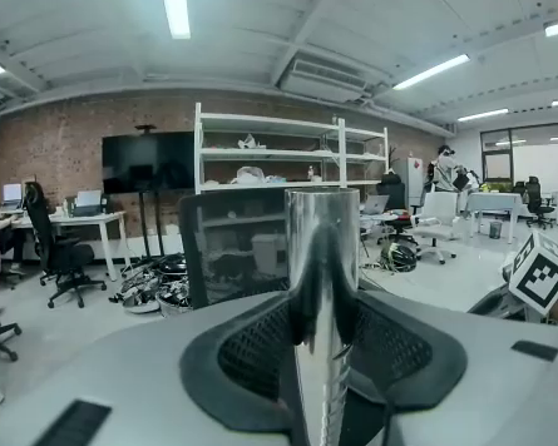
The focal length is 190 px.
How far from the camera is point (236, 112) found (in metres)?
2.90

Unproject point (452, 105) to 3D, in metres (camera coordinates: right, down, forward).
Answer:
(4.137, -2.864, 2.909)

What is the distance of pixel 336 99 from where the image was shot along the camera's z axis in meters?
3.14

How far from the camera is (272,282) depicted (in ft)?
2.24

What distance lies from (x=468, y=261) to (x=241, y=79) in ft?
15.62

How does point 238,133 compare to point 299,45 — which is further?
point 238,133

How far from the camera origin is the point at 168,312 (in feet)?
5.06

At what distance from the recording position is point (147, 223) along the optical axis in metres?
2.68

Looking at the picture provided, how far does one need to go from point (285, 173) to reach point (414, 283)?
8.394ft

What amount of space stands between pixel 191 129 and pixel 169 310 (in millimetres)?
2516

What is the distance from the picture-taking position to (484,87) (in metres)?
1.83

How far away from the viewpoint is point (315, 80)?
8.331ft

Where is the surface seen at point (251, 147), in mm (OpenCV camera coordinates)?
(-413, -1052, 2582)

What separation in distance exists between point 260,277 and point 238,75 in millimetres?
3627

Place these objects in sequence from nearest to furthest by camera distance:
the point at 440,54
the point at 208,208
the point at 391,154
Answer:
the point at 208,208, the point at 440,54, the point at 391,154

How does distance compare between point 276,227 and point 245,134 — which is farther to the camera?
point 245,134

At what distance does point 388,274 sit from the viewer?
1963 millimetres
